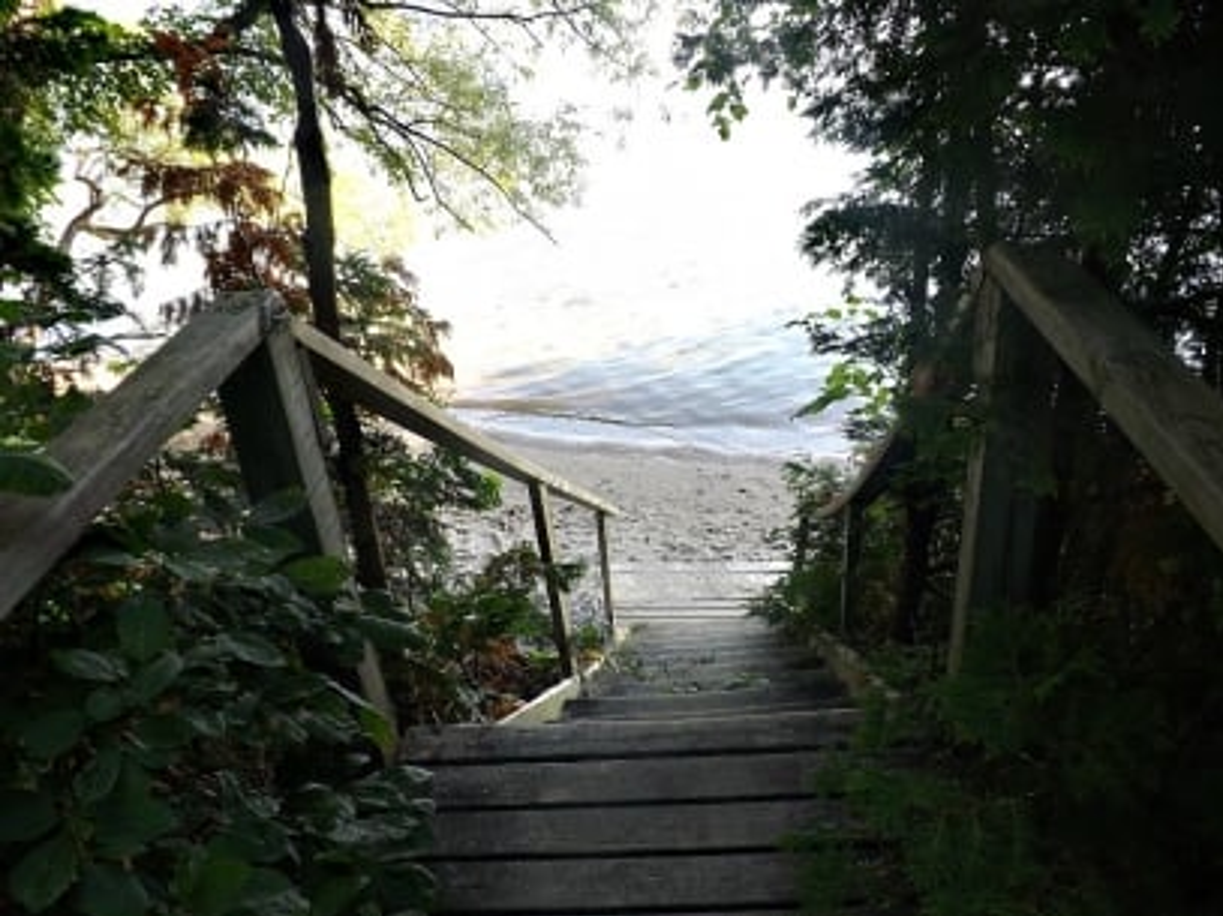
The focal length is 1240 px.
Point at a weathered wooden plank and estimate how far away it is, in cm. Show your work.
Position in the image: (626, 740)
Edge pixels: (404, 746), (854, 722)
Span in pixels = sqrt((854 - 404)^2 + (746 - 722)^2) = 451 px
Actual span ≈ 119.8 cm
Distance = focal length * actual span / span in pixels = 1240 * 119.8 / 451 = 329.4 cm
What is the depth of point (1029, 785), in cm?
250.0
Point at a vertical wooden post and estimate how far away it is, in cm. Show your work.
Position in the image: (289, 454)
Edge pixels: (268, 304), (392, 725)
Span in pixels = sqrt((392 - 268)^2 + (725 - 304)^2) = 439 px
Actual span ≈ 96.9 cm
Distance = focal length * actual span / span in pixels = 1240 * 96.9 / 439 = 273.7 cm
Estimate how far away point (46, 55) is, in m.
4.563
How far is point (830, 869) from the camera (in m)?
2.630
